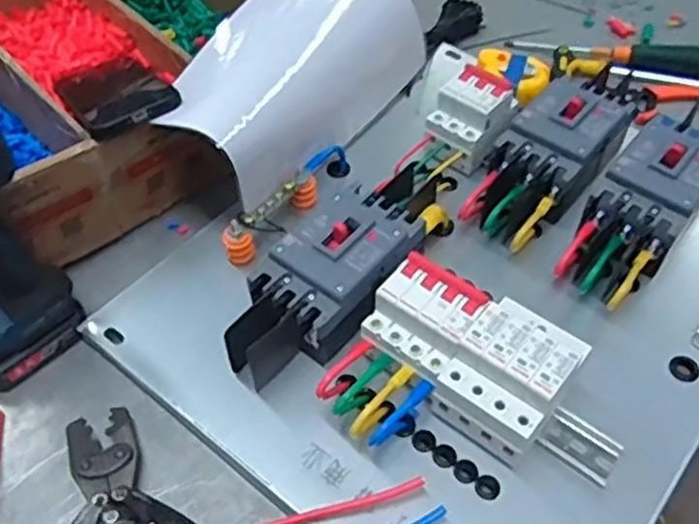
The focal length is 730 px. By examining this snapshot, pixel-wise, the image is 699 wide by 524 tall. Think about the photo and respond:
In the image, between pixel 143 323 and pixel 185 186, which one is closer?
pixel 143 323

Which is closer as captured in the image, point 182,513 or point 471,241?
point 182,513

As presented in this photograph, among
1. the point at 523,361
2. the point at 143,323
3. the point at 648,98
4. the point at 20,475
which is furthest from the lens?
the point at 648,98

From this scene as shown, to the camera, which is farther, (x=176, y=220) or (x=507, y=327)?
(x=176, y=220)

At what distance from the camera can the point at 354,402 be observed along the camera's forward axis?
54.3 centimetres

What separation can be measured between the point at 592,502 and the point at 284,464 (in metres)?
0.21

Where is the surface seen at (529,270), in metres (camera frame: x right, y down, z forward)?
(0.153, 0.007, 0.623)

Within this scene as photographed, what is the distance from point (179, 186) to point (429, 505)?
0.38 m

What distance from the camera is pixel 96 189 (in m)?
0.63

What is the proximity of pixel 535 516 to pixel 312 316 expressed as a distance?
8.13 inches

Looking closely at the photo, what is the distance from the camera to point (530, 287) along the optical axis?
62.1 centimetres

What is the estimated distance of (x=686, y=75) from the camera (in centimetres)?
81.3

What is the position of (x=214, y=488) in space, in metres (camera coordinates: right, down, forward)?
(-0.097, 0.164, 0.529)

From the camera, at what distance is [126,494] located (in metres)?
0.51

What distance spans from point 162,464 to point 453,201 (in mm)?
361

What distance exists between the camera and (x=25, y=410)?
57.2 cm

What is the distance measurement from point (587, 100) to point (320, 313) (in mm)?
327

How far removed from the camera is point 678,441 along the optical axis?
53.1 centimetres

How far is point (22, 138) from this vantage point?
0.73 m

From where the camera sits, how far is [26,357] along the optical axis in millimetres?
581

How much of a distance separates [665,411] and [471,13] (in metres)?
0.55

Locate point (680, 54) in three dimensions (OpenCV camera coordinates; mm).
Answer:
(369, -232, 818)

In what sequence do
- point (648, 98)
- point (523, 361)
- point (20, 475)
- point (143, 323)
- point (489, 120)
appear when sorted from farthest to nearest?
point (648, 98), point (489, 120), point (143, 323), point (20, 475), point (523, 361)
